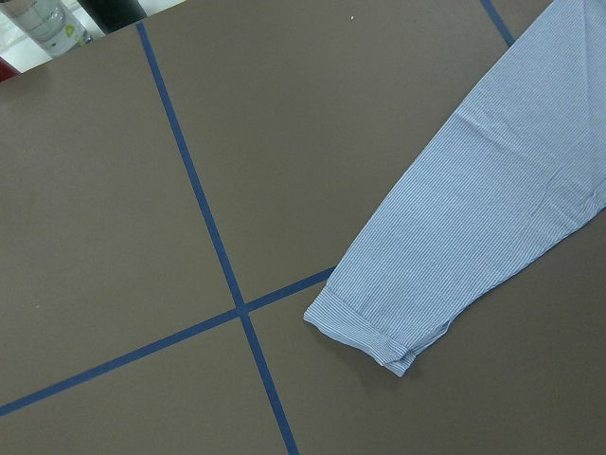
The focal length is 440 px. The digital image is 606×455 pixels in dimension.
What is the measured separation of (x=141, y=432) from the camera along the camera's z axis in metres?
0.462

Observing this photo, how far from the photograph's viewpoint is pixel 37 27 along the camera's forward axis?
0.625 m

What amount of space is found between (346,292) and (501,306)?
0.159m

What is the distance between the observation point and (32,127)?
1.828ft

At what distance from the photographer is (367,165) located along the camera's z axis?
500mm

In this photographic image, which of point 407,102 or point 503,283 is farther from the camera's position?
point 407,102

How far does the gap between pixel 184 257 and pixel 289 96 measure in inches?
8.93

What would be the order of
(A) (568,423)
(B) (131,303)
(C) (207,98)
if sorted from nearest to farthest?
(A) (568,423) < (B) (131,303) < (C) (207,98)

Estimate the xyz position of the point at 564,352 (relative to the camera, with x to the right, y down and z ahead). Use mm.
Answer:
(259, 121, 436)

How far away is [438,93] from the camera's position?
50.9cm

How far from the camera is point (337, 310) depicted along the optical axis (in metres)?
0.464

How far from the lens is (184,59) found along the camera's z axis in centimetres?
55.5

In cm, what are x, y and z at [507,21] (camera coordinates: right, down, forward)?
(24.2, -24.7, 51.9)

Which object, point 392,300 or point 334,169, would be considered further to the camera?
point 334,169

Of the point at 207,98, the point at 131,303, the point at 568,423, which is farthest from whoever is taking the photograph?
the point at 207,98

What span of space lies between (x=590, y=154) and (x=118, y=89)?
557 millimetres

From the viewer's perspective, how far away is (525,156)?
18.95 inches

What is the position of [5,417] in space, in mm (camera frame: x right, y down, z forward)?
(-328, 206, 480)

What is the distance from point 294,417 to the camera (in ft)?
1.476

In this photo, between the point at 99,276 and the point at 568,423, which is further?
the point at 99,276

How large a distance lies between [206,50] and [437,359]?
45.4cm

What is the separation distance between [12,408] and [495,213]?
0.568 metres

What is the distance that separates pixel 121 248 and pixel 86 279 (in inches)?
2.06
